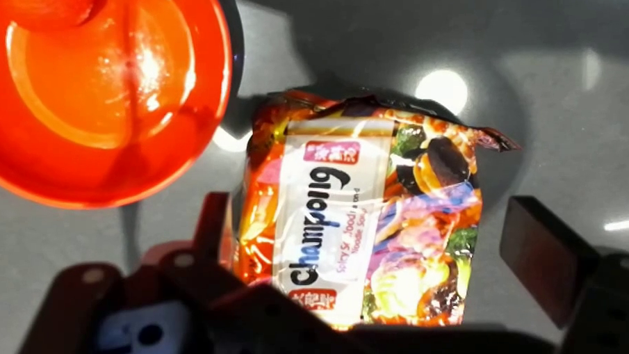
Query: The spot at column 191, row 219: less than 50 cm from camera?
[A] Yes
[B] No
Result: A
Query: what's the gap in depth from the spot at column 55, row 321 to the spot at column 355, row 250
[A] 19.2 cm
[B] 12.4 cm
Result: A
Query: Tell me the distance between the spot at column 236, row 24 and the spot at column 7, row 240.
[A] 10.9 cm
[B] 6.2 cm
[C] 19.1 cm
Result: C
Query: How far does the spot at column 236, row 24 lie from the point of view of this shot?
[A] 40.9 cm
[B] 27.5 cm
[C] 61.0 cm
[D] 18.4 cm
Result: B
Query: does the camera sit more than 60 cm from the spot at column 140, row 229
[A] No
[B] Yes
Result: A
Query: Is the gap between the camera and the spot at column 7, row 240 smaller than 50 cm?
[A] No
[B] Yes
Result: B
